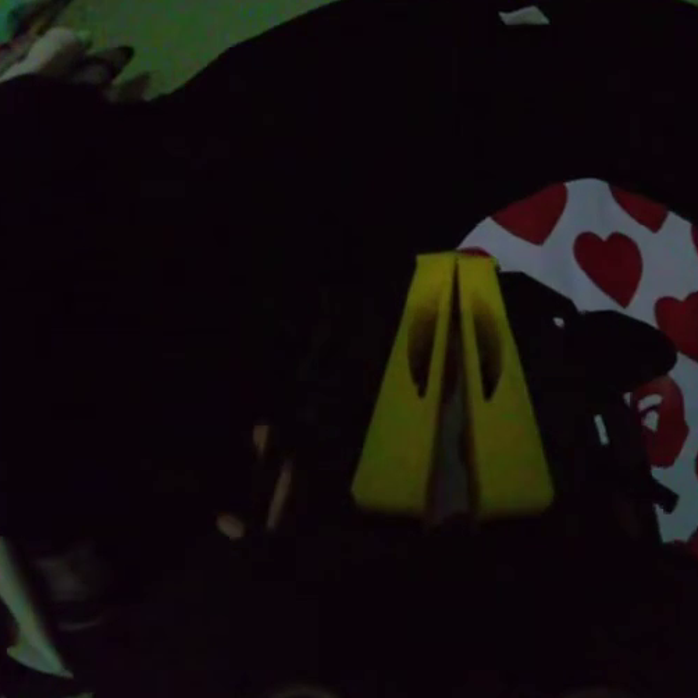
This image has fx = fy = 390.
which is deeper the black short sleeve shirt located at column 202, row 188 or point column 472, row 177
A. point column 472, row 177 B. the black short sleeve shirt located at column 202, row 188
B
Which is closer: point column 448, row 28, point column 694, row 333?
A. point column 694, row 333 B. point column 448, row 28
A
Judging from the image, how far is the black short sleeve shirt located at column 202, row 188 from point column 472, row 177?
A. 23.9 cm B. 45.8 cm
A
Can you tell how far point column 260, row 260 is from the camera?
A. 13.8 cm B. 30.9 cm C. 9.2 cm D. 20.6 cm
B
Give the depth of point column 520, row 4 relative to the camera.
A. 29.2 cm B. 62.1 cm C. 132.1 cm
A
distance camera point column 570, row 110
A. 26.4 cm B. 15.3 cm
A
